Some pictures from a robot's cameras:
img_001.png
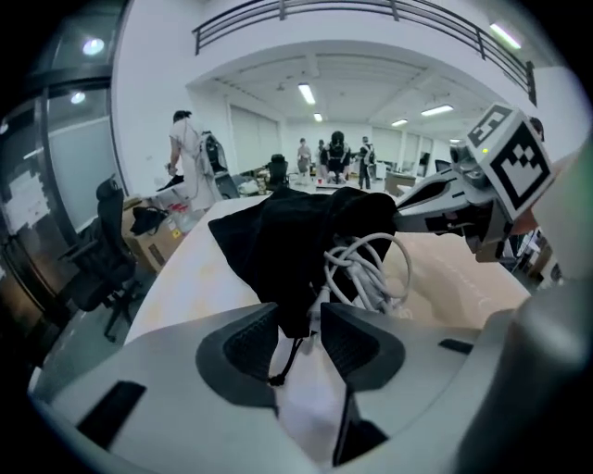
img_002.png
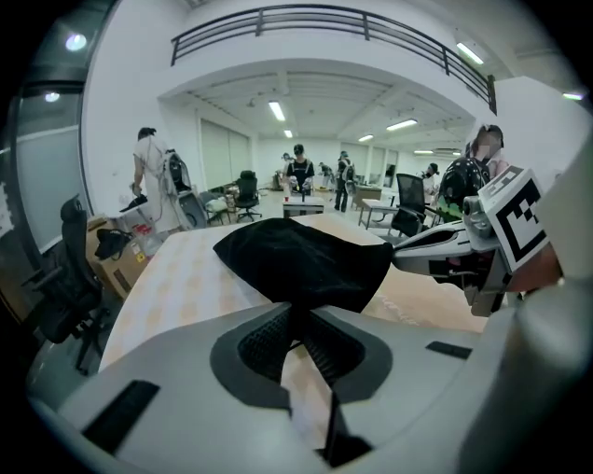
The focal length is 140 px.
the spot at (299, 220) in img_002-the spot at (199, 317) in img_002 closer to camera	spot at (199, 317) in img_002
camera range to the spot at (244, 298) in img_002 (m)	0.24
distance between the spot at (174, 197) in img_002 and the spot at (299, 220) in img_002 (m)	1.31
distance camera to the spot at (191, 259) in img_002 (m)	0.33
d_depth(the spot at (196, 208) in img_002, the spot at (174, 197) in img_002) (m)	0.29
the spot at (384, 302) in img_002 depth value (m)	0.22
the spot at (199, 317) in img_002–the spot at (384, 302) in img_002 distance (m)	0.32
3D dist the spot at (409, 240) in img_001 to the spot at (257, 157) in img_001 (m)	4.94
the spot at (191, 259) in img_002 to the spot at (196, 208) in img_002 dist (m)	1.38
